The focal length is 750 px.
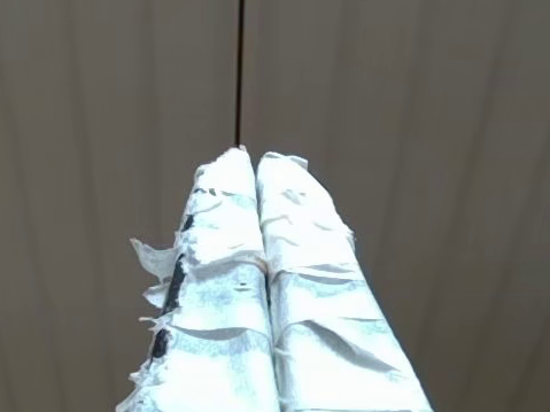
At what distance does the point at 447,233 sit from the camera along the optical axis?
542 millimetres

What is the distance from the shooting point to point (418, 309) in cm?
58.9

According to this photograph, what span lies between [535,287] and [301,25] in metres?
0.280

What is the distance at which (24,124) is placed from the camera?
18.41 inches

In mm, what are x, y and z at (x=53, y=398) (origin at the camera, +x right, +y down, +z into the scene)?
(-200, 173, 650)

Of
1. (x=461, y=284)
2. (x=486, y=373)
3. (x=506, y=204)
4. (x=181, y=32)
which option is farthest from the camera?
(x=486, y=373)

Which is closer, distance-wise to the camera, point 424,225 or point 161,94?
point 161,94

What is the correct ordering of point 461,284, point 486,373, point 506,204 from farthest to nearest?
point 486,373 → point 461,284 → point 506,204

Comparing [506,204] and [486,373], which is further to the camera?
[486,373]

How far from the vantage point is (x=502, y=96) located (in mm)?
474

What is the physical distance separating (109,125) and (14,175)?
8.0cm

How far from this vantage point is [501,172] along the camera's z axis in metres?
0.511

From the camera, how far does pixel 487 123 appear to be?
485 millimetres

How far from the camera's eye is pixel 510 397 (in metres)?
0.661

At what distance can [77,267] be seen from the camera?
55.0 cm

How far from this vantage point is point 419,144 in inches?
19.40

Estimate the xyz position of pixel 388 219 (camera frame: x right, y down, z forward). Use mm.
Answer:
(77, 10, 532)

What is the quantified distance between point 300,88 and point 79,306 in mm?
252

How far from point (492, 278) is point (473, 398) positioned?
0.144 m

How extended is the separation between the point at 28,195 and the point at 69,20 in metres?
0.138

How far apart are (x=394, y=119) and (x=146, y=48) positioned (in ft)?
0.525

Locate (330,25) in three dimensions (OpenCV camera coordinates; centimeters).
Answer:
(3.0, -10.3, 43.9)
